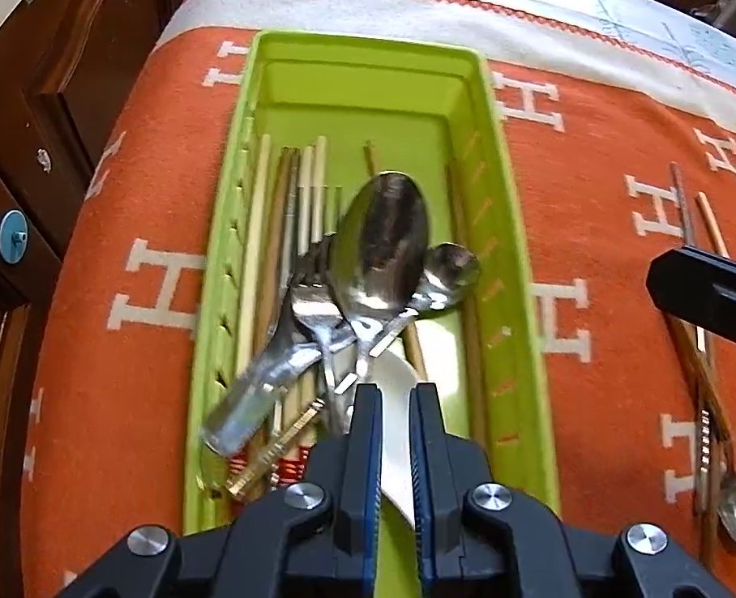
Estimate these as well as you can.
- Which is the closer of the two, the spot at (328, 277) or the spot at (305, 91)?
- the spot at (328, 277)
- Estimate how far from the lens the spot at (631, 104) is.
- 12.0 in
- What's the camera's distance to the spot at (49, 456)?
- 6.8 in
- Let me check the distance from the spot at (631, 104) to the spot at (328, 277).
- 10.6 in
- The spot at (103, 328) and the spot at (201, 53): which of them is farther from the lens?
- the spot at (201, 53)
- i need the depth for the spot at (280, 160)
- 9.3 in
